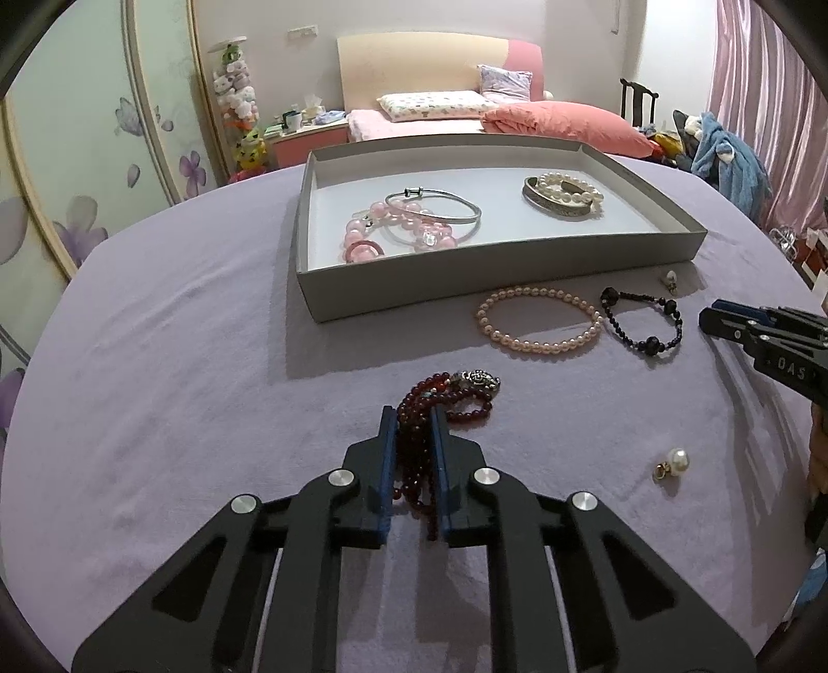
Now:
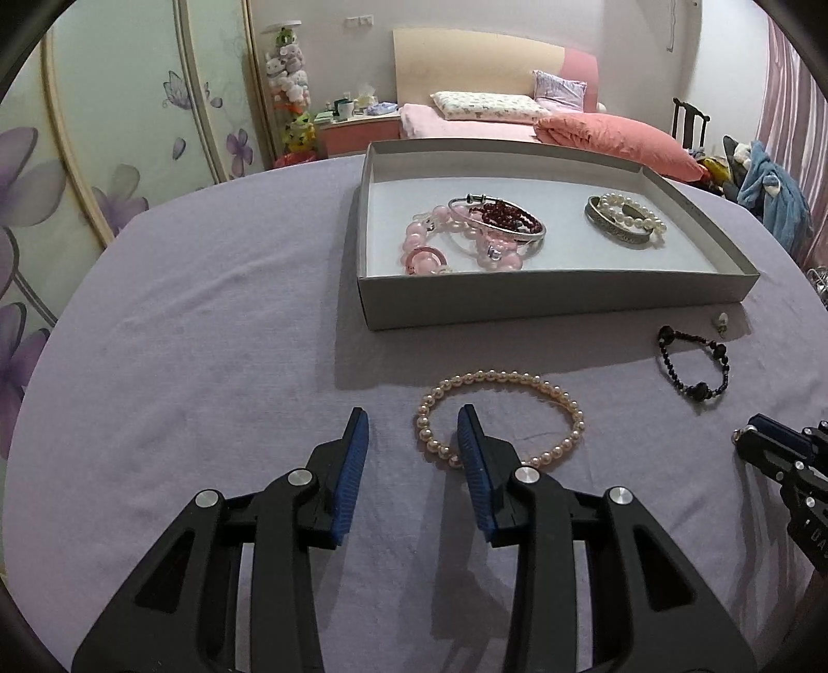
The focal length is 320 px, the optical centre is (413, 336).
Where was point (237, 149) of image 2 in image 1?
[190, 171]
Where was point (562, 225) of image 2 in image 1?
[499, 207]
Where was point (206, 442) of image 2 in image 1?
[176, 443]
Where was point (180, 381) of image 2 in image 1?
[149, 391]
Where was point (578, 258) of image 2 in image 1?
[516, 235]
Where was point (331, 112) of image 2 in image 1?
[280, 125]
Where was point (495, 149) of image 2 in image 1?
[432, 143]
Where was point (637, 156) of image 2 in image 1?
[584, 138]
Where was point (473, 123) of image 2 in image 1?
[420, 122]
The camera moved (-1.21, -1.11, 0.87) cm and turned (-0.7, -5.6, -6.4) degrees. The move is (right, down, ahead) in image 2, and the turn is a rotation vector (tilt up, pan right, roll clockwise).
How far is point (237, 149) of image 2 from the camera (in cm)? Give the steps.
Same point in image 1: (190, 171)
Lens distortion: too large to triangulate
Estimated depth ≈ 125.9 cm
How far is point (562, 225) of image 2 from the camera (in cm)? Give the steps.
Same point in image 1: (499, 207)
Lens distortion: too large to triangulate
Estimated depth ≈ 21.9 cm
